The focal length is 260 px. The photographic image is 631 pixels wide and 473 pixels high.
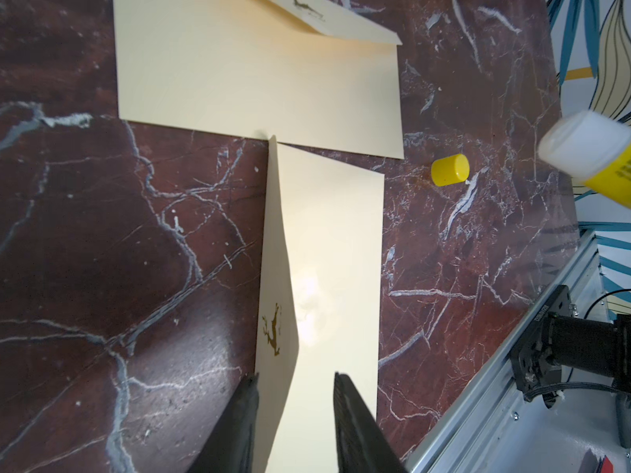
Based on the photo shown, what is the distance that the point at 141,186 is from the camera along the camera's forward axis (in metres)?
0.133

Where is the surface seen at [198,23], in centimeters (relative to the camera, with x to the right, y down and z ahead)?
(-7.0, -11.9, 15.2)

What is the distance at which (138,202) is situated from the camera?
13.2cm

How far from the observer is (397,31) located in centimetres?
25.8

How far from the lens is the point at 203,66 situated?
0.153 metres

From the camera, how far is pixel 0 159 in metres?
0.103

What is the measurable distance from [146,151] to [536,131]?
54.3cm

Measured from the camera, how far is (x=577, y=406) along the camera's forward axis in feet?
1.573

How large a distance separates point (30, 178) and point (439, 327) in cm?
32.4

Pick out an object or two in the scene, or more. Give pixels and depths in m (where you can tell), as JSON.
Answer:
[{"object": "yellow cap", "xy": [450, 169], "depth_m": 0.266}, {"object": "yellow glue stick", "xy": [608, 159]}]

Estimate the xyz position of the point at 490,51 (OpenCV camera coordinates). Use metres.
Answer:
(0.226, -0.226, 0.364)

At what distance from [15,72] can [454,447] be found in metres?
0.424

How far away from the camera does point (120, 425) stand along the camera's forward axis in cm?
12.5

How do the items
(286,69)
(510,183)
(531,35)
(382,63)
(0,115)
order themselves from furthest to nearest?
(531,35) → (510,183) → (382,63) → (286,69) → (0,115)

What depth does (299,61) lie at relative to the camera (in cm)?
19.2

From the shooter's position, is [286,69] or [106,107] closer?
[106,107]

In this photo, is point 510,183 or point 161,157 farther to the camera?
point 510,183

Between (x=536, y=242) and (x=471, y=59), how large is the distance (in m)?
0.269
